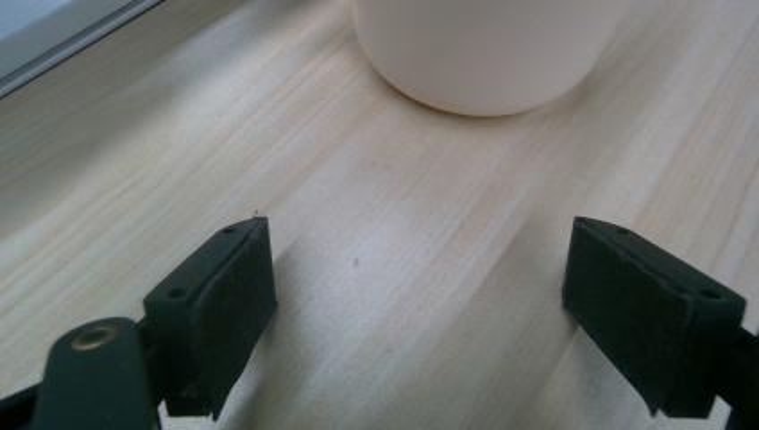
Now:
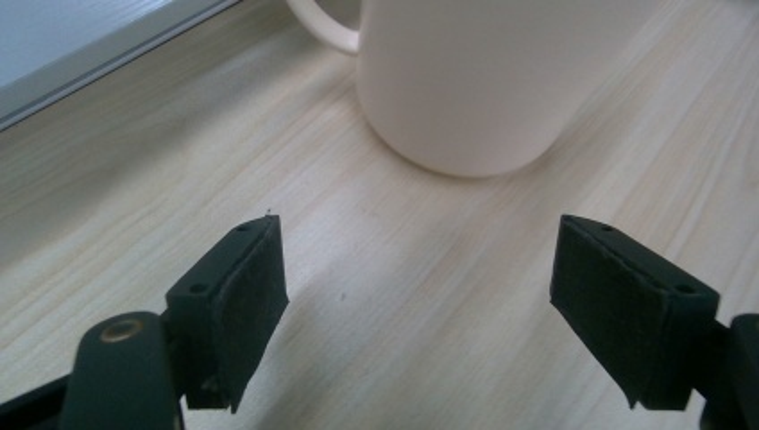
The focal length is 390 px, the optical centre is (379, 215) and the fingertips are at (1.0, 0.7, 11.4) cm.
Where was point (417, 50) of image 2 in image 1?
out of view
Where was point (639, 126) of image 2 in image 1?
[695, 47]
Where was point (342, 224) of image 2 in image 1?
[351, 181]
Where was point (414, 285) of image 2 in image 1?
[440, 243]
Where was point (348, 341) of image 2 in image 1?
[364, 312]
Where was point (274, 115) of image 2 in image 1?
[267, 73]
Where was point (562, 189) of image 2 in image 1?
[609, 123]
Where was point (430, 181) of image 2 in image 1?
[451, 125]
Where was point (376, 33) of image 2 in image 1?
out of view
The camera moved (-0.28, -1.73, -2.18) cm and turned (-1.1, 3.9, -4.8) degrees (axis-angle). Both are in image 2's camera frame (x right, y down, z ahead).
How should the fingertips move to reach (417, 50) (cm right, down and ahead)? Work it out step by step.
Match in image 1: out of view, so can't triangulate
Estimated depth ≈ 11.2 cm
Right of the camera = (x − centre x) × depth ÷ focal length = (417 − 379) × 11.2 ÷ 390 = 1.1 cm
Down from the camera = (y − centre y) × depth ÷ focal length = (50 − 215) × 11.2 ÷ 390 = -4.7 cm
From the fingertips = (right, down, depth) − fingertips = (1.1, -4.7, 11.2) − (1.0, 0.7, 11.4) = (0.1, -5.4, -0.2) cm
If I closed now, would that point be between the fingertips? no
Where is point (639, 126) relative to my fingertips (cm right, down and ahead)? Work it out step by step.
Match in image 1: (695, 47)
Lens distortion: small
Without the rotation = (695, 47) rotated by (1.1, -3.9, 4.8) degrees = (668, 72)
Shift in y = 72 − 126 = -54 px
Pixels from centre = 72 − 215 = -143 px
Depth = (focal length × move down − pixels from centre × move ahead) ÷ shift = (390 × (-1.73) − (-143) × (-2.18)) ÷ (-54) = (-674.7 − 311.74) ÷ (-54) = -986.44 ÷ (-54) = 18.3 cm
Right of the camera = (x − centre x) × depth ÷ focal length = (639 − 379) × 18.3 ÷ 390 = 12.2 cm
Down from the camera = (y − centre y) × depth ÷ focal length = (126 − 215) × 18.3 ÷ 390 = -4.2 cm
From the fingertips = (right, down, depth) − fingertips = (12.2, -4.2, 18.3) − (1.0, 0.7, 11.4) = (11.2, -4.9, 6.9) cm
If I closed now, would that point be between the fingertips? no
